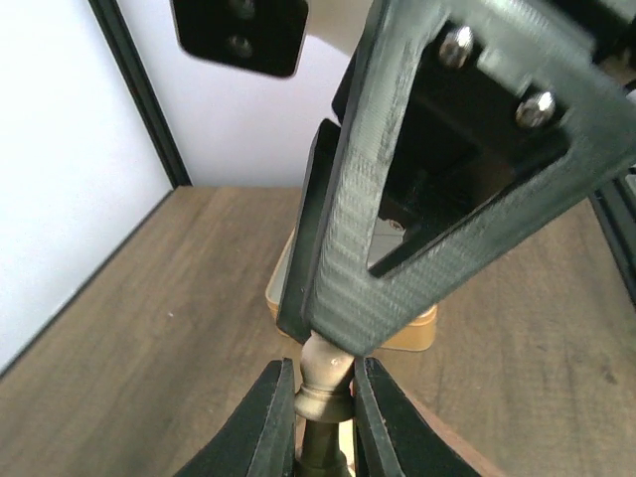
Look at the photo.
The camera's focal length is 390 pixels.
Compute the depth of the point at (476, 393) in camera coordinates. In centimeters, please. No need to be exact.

Looks like 37 cm.

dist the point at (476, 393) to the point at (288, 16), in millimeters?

Looks like 362 mm.

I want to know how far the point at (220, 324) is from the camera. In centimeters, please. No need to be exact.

That's 48 cm.

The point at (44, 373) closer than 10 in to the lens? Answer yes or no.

no

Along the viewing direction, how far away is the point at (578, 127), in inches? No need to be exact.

I'd estimate 3 in.

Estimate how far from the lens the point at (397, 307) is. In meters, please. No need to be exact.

Somewhere near 0.08 m.

